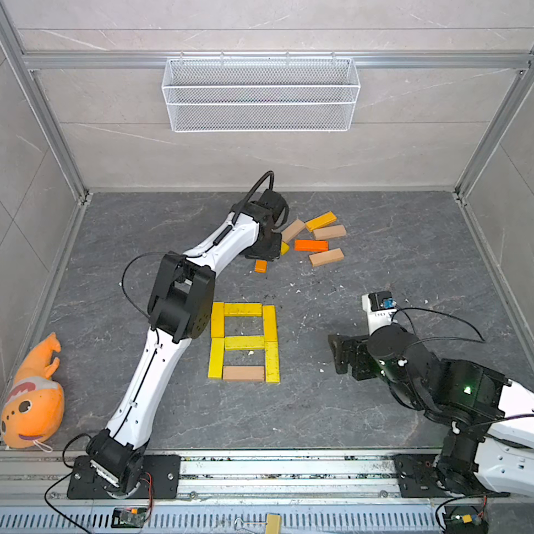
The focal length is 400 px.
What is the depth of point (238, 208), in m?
0.795
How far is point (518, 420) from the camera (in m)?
0.488
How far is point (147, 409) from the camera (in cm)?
65.6
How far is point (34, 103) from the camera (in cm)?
99.3
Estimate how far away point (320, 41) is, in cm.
91.5
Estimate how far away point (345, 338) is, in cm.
67.3
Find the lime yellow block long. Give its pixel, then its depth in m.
(248, 342), 0.912 m
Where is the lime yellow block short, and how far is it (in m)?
(269, 312), 0.960 m
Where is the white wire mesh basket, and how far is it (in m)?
(199, 100), 0.898 m
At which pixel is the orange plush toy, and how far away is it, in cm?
(32, 412), 74.0 cm
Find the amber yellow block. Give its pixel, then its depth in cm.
(326, 218), 115.4 cm
